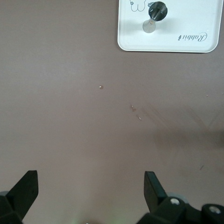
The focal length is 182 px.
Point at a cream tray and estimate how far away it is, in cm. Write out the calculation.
Position in the image: (194, 42)
Edge pixels: (117, 26), (220, 26)
Span in the image = 220 - 117 = 103 px
True span ≈ 31.3 cm
Distance = focal length * true span / span in the image = 182 * 31.3 / 103 = 55.3 cm
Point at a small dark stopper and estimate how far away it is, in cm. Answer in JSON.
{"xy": [157, 9], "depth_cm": 44.9}
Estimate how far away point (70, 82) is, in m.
0.609
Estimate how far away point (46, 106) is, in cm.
62.7
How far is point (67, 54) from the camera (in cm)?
59.5
